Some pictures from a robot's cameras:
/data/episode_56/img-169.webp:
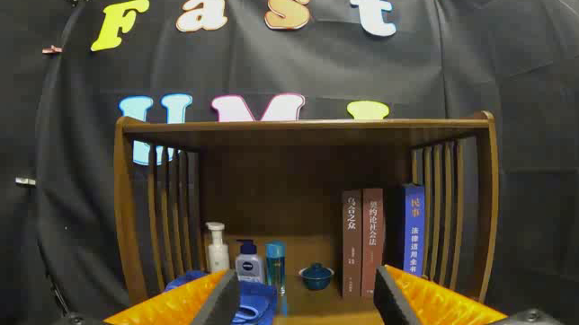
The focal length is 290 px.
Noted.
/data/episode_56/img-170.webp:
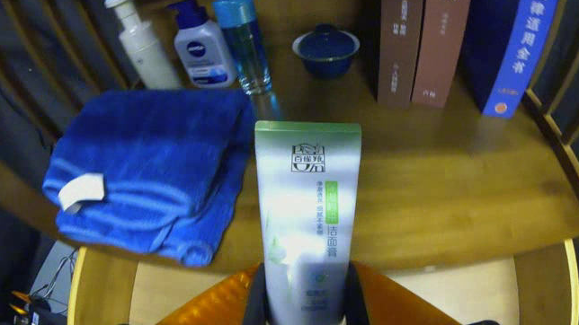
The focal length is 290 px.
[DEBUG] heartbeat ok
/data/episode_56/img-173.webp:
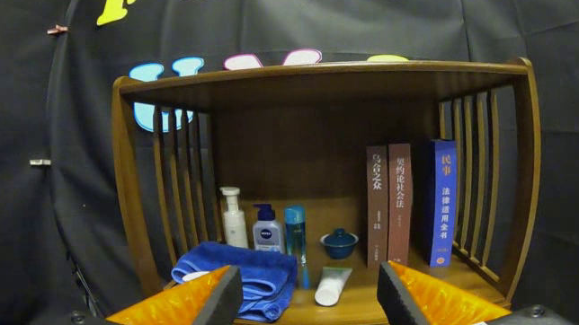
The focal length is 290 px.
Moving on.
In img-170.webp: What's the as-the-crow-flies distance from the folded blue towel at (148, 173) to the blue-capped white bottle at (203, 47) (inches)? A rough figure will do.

7 in

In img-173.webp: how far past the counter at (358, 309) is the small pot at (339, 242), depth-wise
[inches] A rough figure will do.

7 in

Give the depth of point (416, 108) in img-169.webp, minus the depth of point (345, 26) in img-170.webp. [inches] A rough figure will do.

28 in

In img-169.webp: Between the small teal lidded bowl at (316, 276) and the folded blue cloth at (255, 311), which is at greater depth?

the small teal lidded bowl

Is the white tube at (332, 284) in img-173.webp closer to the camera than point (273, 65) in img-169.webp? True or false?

true

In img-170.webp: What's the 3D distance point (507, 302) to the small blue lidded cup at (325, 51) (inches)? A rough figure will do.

16 in

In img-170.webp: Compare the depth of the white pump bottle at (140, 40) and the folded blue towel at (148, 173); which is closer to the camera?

the folded blue towel

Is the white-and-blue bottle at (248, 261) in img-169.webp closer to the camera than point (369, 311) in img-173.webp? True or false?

false

